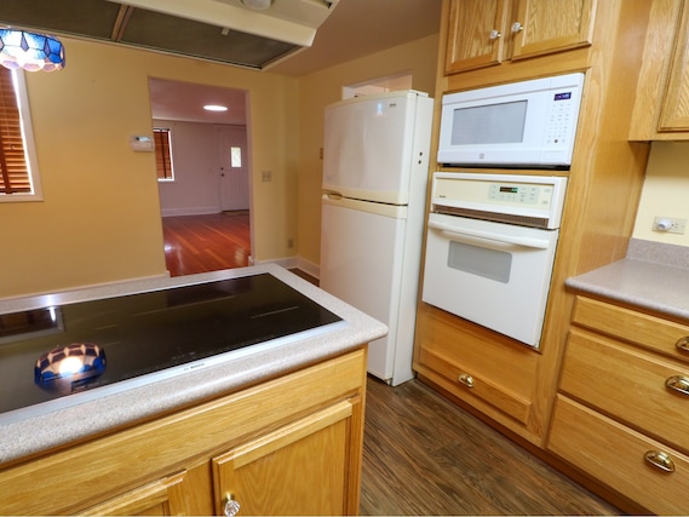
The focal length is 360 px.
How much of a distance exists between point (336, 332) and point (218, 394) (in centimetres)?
32

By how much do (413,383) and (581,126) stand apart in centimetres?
161

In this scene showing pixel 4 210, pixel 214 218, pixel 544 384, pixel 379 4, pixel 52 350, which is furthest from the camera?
pixel 214 218

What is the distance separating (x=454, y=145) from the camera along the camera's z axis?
181 cm

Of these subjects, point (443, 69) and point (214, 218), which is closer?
point (443, 69)

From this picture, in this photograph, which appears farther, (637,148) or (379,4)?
(379,4)

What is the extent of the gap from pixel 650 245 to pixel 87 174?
3.96 m

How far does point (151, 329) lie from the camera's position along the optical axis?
35.9 inches

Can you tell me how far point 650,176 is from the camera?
1.74m

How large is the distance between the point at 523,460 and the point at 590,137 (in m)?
1.42

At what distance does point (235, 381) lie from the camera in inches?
28.7

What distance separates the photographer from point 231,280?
4.38 ft

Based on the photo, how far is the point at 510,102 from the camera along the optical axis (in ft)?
5.15

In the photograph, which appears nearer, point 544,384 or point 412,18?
point 544,384

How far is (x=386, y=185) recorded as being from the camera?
76.7 inches

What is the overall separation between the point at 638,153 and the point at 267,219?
3.39 m

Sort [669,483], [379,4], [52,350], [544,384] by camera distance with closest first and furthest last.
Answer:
1. [52,350]
2. [669,483]
3. [544,384]
4. [379,4]

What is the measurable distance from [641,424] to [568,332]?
375mm

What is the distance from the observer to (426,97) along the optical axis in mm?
1865

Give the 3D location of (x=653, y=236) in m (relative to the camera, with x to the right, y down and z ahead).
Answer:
(1.43, -0.10, 1.75)

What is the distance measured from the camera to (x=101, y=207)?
3.19 metres

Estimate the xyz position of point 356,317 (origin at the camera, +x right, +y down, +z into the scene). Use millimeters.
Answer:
(32, 166, 1018)

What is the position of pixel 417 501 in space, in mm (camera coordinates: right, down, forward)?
(291, 986, 1483)
